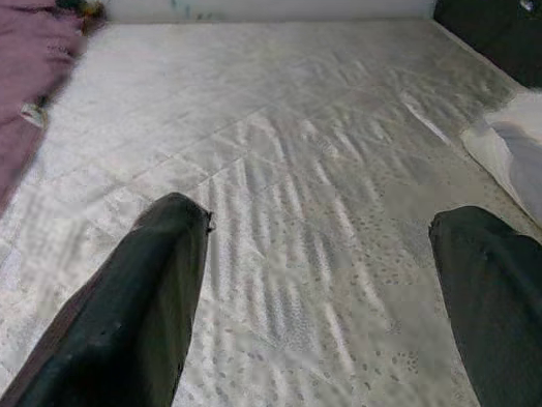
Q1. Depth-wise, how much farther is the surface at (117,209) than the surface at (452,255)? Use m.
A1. 0.58

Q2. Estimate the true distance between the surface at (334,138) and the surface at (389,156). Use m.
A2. 0.12

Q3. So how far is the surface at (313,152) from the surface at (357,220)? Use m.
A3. 0.20

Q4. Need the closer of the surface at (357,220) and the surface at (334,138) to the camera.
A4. surface at (357,220)

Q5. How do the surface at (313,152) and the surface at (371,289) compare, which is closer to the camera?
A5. surface at (371,289)

